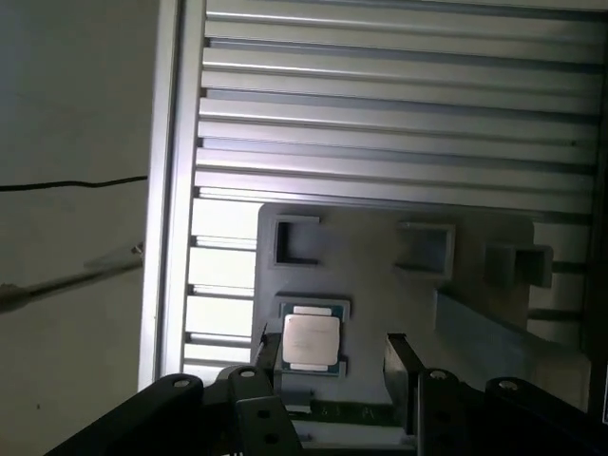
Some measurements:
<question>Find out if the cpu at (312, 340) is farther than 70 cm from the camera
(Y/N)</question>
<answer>N.</answer>
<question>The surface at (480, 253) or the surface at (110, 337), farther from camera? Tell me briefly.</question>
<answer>I'd go with the surface at (110, 337).</answer>
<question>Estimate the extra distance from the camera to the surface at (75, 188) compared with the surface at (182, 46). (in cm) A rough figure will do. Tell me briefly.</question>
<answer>Around 84 cm, I think.</answer>
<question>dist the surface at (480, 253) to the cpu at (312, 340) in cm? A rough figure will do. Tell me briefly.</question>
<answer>It comes to 15 cm.</answer>
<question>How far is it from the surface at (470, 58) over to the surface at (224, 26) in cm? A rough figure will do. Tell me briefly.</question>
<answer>About 20 cm, straight-line.</answer>
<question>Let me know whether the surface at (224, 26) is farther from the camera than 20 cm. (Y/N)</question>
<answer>Y.</answer>
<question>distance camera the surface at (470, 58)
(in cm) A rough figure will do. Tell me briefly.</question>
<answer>It's 29 cm away.</answer>
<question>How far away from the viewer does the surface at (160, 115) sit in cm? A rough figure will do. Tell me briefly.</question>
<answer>Roughly 30 cm.</answer>
